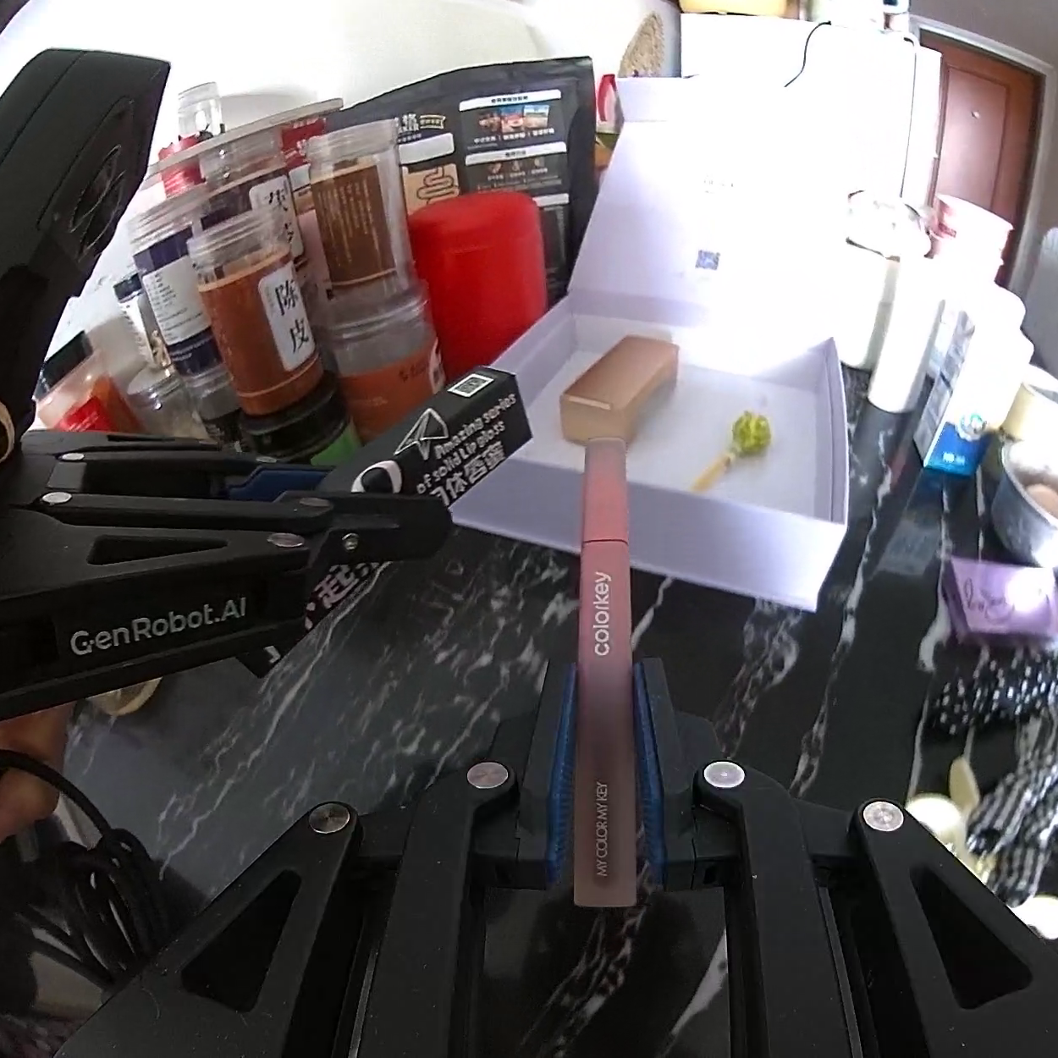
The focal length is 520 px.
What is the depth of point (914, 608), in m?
0.253
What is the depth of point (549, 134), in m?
0.346
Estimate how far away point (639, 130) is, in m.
0.404
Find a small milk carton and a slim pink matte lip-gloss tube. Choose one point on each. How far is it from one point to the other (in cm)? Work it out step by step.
Small milk carton: at (984, 364), depth ≈ 26.7 cm
Slim pink matte lip-gloss tube: at (603, 762), depth ≈ 10.9 cm
Gap in the image plane ≈ 30.4 cm
Depth gap = 26.7 - 10.9 = 15.8 cm
Distance = √(gap in the image plane² + depth gap²) = √(30.4² + 15.8²) = 34.3 cm
